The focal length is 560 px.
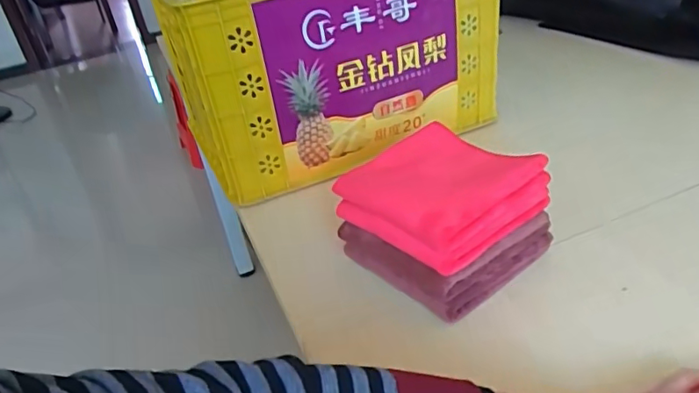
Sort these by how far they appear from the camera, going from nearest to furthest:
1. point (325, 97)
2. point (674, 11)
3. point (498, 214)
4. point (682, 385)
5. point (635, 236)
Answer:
point (682, 385) → point (498, 214) → point (635, 236) → point (325, 97) → point (674, 11)

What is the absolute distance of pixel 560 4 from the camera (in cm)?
125.1

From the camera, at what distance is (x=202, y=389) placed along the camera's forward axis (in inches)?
11.62

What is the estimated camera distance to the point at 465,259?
530mm

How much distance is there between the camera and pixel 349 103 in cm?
78.3

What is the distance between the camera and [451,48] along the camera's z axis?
0.830 m

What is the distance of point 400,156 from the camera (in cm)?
62.7

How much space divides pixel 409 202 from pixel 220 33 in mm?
318

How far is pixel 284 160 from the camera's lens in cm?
79.5

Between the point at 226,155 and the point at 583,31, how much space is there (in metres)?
0.879

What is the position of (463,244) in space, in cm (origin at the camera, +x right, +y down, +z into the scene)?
(10.5, 4.4, 51.8)

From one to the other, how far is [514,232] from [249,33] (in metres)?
0.393

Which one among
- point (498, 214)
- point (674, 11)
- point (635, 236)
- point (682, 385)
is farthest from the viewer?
point (674, 11)

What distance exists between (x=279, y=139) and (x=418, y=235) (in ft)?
1.045

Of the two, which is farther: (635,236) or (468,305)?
(635,236)

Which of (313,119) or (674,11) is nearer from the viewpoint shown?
(313,119)

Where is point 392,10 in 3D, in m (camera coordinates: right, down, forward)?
(0.059, -0.252, 0.756)

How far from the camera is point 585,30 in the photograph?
1.233 metres

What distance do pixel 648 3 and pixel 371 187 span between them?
33.31 inches

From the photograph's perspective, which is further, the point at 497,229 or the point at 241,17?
the point at 241,17

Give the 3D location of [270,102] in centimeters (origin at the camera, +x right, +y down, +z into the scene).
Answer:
(-10.5, -12.5, 74.0)

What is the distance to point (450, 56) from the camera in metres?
0.837

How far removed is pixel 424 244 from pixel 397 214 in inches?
1.77
